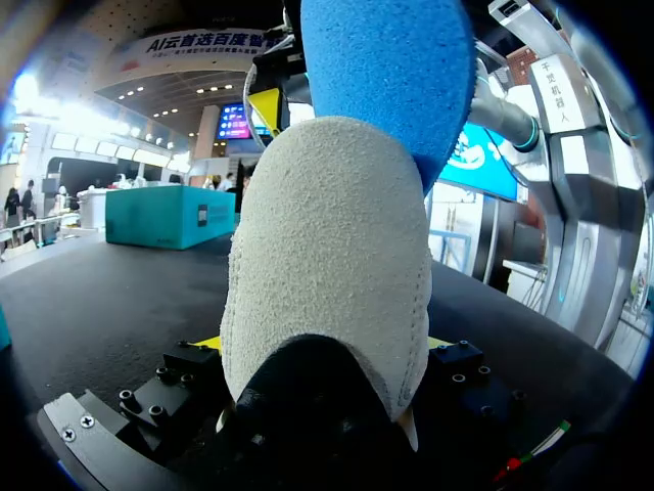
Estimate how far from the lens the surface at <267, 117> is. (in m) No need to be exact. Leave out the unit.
0.10
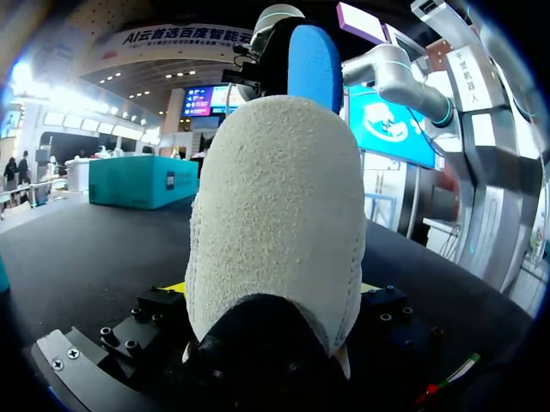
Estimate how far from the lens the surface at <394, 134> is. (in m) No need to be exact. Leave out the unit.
1.32
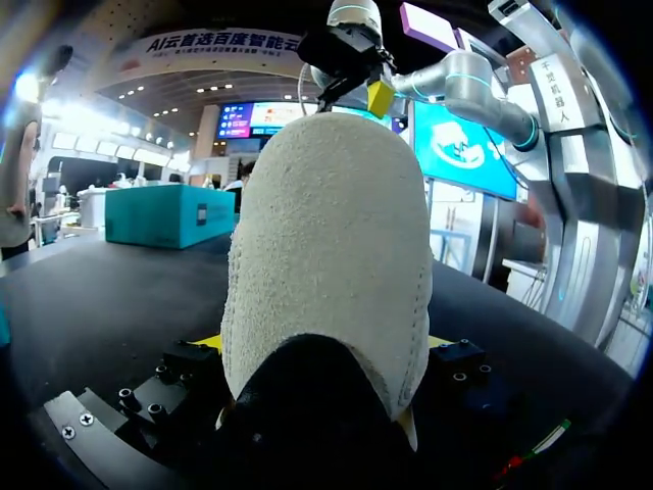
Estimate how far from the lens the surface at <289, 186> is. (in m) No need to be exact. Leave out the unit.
0.07
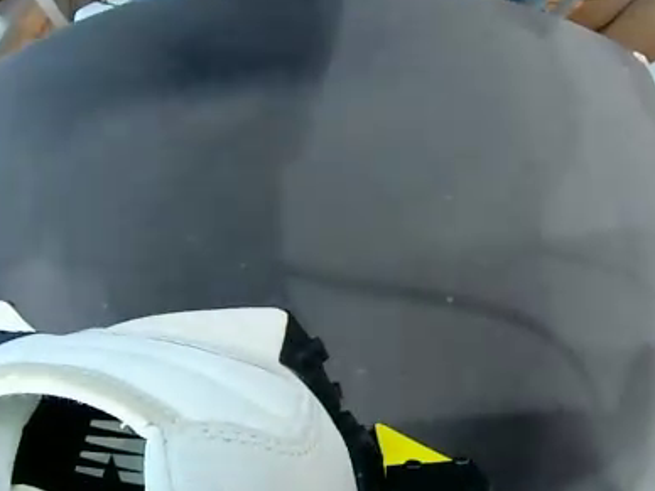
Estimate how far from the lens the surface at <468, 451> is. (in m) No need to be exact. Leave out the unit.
0.24
